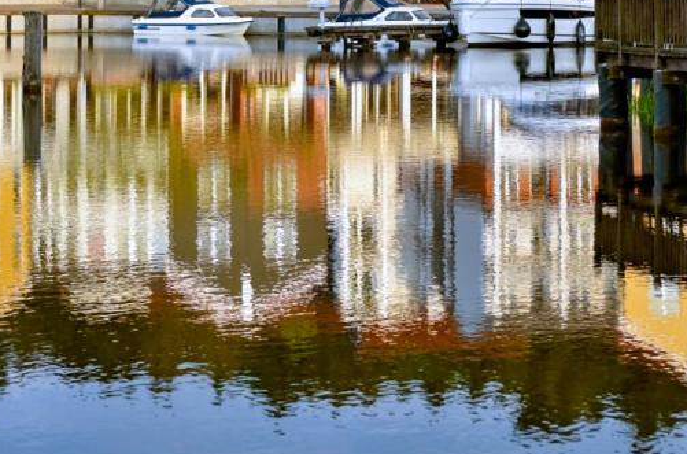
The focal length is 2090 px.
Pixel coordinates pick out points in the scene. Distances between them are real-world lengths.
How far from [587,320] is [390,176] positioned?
10569mm

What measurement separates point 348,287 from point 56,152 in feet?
40.8

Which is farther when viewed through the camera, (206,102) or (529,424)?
(206,102)

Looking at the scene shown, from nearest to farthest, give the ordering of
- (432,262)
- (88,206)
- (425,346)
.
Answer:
1. (425,346)
2. (432,262)
3. (88,206)

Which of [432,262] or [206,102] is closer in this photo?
[432,262]

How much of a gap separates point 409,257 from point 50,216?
463 centimetres

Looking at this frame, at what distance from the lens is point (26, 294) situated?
1750 cm

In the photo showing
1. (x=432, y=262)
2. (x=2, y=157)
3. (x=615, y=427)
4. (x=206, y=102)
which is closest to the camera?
(x=615, y=427)

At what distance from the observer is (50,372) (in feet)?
47.3

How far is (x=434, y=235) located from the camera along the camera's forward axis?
70.6ft

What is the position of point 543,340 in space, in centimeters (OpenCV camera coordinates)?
(149, 85, 1580)

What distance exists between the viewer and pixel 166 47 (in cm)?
6580

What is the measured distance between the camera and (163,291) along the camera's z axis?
1775 cm

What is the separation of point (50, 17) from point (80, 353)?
211 feet

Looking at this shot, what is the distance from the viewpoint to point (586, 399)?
45.5ft

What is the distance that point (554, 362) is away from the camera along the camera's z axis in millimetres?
14995

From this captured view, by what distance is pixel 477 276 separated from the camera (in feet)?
61.9

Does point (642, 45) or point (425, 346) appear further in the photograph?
point (642, 45)

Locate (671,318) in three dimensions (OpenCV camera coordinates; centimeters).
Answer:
(260, 73, 1685)

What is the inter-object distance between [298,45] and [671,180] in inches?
1690

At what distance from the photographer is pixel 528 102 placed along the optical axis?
42041mm

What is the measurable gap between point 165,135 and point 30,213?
1018cm

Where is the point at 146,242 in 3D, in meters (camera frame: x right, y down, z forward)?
(-1.96, 0.15, 20.71)
